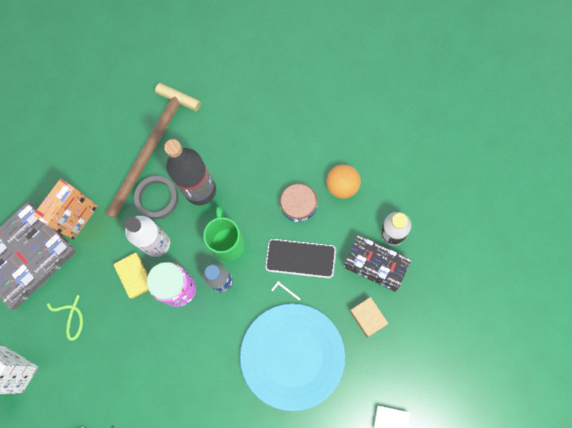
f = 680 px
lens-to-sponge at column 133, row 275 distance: 5 ft
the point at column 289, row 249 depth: 5 ft
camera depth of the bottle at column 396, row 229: 5 ft
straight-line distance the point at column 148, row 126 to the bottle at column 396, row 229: 2 ft
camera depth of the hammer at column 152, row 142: 5 ft
